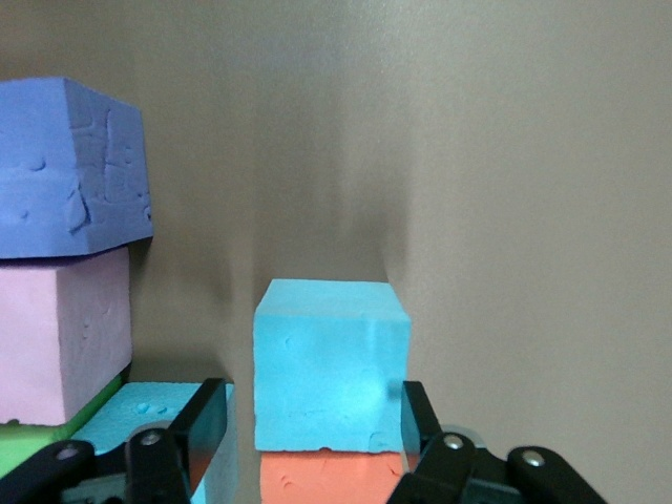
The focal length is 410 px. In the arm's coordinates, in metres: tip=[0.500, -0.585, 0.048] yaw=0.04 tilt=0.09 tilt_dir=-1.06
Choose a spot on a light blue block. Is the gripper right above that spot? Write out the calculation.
Light blue block: pixel (332, 340)
Going straight down, the gripper lands at: (313, 410)
Offset right in the picture ≈ 0.008 m
Offset up in the picture ≈ 0.033 m
Picture right, in the arm's axes = (cos(yaw), sin(yaw)) = (cos(0.04), sin(0.04)) = (0.999, 0.040)
Picture up, in the arm's axes = (-sin(yaw), cos(yaw)) = (-0.040, 0.999)
Move = offset right · picture right + offset up · picture up = 0.008 · (0.999, 0.040) + 0.033 · (-0.040, 0.999) = (0.007, 0.033) m
New position = tip + move = (0.500, -0.585) + (0.007, 0.033) = (0.507, -0.552) m
Distance to move = √(0.007² + 0.033²) = 0.034 m
Lined up (within 0.02 m)? 0.034 ≥ 0.02, so no
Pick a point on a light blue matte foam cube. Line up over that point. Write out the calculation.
Light blue matte foam cube: pixel (152, 404)
Going straight down, the gripper lands at: (313, 410)
Offset right in the picture ≈ -0.080 m
Offset up in the picture ≈ -0.015 m
Picture right, in the arm's axes = (cos(yaw), sin(yaw)) = (cos(0.04), sin(0.04)) = (0.999, 0.040)
Picture up, in the arm's axes = (-sin(yaw), cos(yaw)) = (-0.040, 0.999)
Move = offset right · picture right + offset up · picture up = -0.080 · (0.999, 0.040) + (-0.015) · (-0.040, 0.999) = (-0.079, -0.018) m
New position = tip + move = (0.500, -0.585) + (-0.079, -0.018) = (0.421, -0.603) m
Distance to move = √((-0.079)² + (-0.018)²) = 0.081 m
Already lined up (within 0.02 m)? 0.081 ≥ 0.02, so no
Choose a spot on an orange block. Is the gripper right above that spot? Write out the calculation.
Orange block: pixel (326, 477)
Going straight down, the gripper lands at: (313, 410)
Offset right in the picture ≈ 0.004 m
Offset up in the picture ≈ -0.025 m
Picture right, in the arm's axes = (cos(yaw), sin(yaw)) = (cos(0.04), sin(0.04)) = (0.999, 0.040)
Picture up, in the arm's axes = (-sin(yaw), cos(yaw)) = (-0.040, 0.999)
Move = offset right · picture right + offset up · picture up = 0.004 · (0.999, 0.040) + (-0.025) · (-0.040, 0.999) = (0.005, -0.025) m
New position = tip + move = (0.500, -0.585) + (0.005, -0.025) = (0.505, -0.610) m
Distance to move = √(0.005² + (-0.025)²) = 0.025 m
Lined up (within 0.02 m)? 0.025 ≥ 0.02, so no
